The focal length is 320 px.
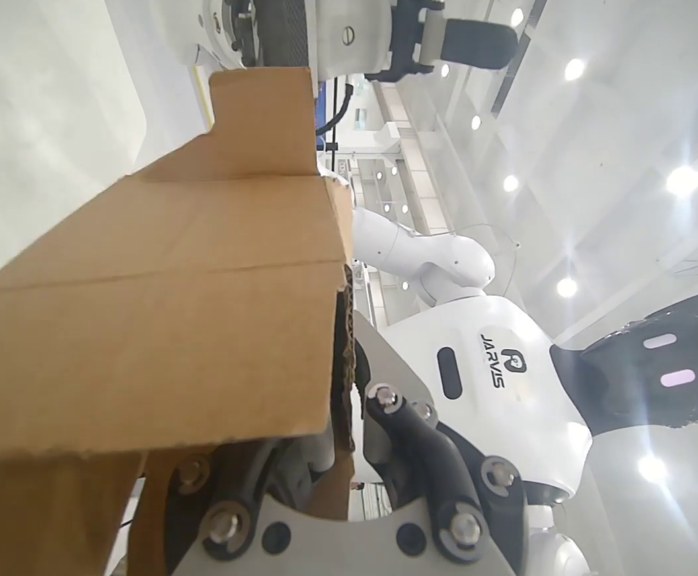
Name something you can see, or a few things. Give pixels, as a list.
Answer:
- cardboard wall (139, 332)

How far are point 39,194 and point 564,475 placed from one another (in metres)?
0.661

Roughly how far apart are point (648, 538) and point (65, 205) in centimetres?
490.2

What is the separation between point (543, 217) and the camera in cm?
430.4

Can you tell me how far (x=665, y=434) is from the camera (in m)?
2.707

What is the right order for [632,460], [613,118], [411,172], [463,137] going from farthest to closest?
1. [411,172]
2. [463,137]
3. [613,118]
4. [632,460]

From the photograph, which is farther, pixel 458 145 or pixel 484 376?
pixel 458 145

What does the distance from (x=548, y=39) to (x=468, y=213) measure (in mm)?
2432

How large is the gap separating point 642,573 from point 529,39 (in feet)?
21.240

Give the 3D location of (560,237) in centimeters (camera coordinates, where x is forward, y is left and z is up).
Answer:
(409.0, -273.4, 65.4)

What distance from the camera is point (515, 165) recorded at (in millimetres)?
4630

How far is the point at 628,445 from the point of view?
117.45 inches

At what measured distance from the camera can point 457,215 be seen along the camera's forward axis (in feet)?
18.828

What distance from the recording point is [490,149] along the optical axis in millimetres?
5012

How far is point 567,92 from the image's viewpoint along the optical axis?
3887 mm

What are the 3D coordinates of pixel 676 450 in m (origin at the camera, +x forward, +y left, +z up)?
(2.603, -3.052, -1.481)

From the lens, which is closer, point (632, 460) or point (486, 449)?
point (486, 449)

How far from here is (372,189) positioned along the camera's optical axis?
21.823 ft
